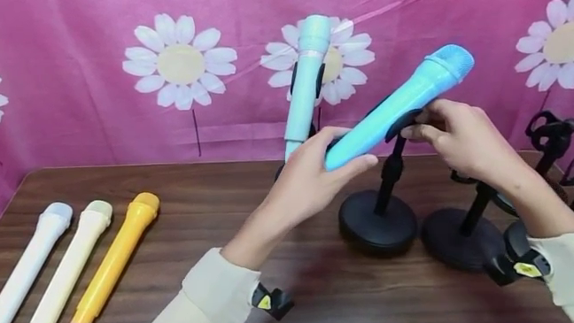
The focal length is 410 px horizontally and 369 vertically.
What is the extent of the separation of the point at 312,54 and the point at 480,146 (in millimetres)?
246

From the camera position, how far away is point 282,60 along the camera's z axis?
2.214 feet

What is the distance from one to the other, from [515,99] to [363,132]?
41.5 centimetres

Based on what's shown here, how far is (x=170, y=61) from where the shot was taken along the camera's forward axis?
2.083 ft

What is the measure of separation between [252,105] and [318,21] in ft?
0.738

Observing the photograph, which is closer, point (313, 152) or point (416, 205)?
point (313, 152)

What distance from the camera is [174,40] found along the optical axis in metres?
0.613

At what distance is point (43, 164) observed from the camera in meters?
0.757

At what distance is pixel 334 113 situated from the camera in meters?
0.766

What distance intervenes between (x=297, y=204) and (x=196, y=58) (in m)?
0.354

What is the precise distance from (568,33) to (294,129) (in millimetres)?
482

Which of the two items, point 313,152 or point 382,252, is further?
point 382,252

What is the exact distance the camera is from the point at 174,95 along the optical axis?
2.236ft

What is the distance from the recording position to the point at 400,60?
676 millimetres

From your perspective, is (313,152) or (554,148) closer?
(313,152)

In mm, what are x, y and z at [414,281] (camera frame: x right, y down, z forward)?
(176, 184, 625)

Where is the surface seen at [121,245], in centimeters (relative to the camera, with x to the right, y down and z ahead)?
(-25.6, 14.2, 62.5)

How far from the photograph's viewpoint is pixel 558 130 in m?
0.617

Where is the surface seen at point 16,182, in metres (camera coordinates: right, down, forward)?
(-0.512, 0.046, 0.732)

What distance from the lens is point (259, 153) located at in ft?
2.569

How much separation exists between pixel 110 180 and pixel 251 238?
46.2 centimetres
